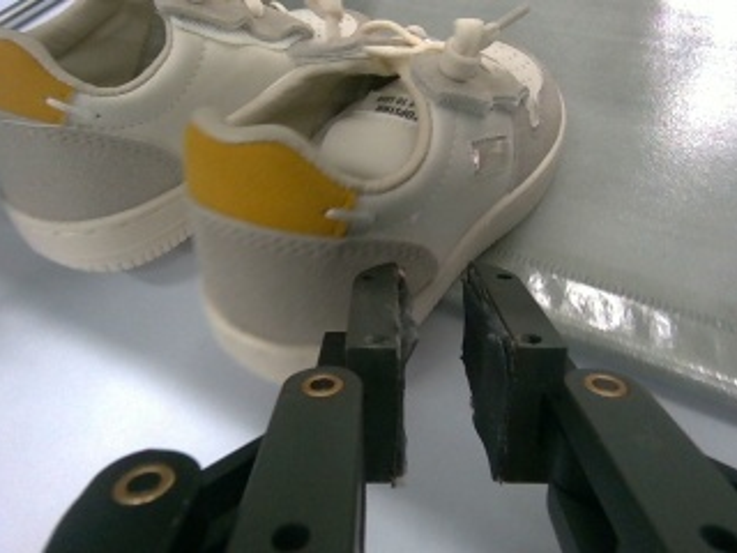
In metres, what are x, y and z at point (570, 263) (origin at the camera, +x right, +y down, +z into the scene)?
(0.068, -0.004, 0.167)

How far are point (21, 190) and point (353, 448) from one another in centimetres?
14.6

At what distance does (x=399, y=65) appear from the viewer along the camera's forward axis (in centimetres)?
11.4

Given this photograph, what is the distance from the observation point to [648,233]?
0.17 metres

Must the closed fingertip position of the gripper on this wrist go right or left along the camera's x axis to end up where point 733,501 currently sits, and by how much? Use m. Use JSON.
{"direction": "right", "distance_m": 0.022}

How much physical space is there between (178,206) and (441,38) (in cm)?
16.3

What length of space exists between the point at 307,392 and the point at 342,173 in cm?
3.9

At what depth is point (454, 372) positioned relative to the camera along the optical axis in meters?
0.15

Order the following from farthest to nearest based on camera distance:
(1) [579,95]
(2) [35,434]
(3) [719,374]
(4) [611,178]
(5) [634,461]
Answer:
(1) [579,95]
(4) [611,178]
(2) [35,434]
(3) [719,374]
(5) [634,461]

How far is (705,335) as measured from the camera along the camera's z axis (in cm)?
14.6

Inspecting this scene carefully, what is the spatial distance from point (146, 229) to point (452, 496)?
123mm

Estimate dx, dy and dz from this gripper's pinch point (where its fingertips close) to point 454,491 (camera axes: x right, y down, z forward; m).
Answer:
(0.009, 0.052, 0.022)

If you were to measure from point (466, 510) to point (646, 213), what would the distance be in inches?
4.75

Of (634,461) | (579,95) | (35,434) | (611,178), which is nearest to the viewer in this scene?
(634,461)

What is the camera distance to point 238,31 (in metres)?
0.15

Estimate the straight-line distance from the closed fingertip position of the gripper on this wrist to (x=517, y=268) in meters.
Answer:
0.07

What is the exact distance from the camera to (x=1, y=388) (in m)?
0.17

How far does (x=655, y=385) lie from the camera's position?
0.467ft

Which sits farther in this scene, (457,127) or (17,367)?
(17,367)

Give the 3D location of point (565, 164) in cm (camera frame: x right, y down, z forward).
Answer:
(7.7, -4.4, 19.3)

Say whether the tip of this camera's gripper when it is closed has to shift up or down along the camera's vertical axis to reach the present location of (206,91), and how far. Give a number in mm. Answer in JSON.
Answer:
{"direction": "up", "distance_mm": 60}

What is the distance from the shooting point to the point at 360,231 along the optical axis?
0.303 feet

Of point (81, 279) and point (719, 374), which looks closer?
point (719, 374)

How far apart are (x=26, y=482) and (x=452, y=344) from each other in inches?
5.22

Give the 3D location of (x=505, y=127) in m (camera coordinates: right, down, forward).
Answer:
(0.035, -0.038, 0.126)

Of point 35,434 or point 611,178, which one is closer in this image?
point 35,434

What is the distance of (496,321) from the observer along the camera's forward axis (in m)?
0.08
